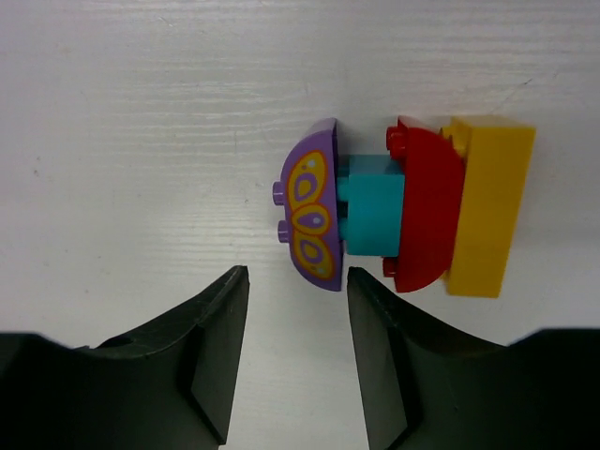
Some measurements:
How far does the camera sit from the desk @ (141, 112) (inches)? Depth: 6.3 inches.
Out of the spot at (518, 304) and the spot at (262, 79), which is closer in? Pretty sure it's the spot at (262, 79).
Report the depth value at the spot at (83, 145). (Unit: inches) It's about 6.7 inches away.
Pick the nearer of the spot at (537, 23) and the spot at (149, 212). The spot at (537, 23) is closer.
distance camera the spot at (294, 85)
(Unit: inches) 5.8 inches from the camera.
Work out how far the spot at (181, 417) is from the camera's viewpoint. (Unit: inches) The depth is 2.8 inches.
